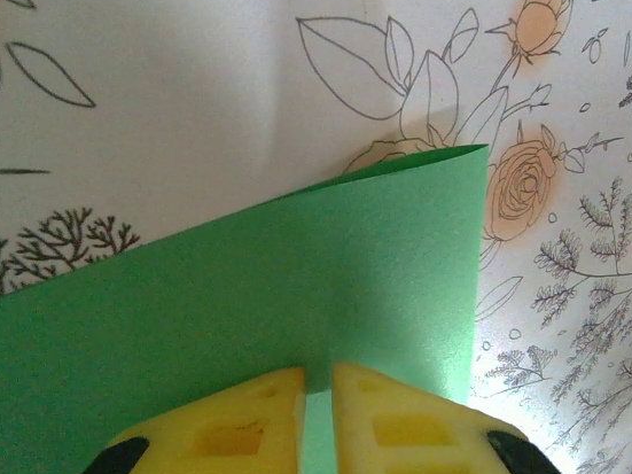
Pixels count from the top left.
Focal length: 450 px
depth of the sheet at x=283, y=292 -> 8.1 centimetres.
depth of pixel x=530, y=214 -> 11.8 centimetres.
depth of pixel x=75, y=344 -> 6.5 centimetres.
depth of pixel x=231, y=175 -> 7.0 centimetres.
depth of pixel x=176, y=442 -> 6.4 centimetres.
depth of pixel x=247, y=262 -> 7.6 centimetres.
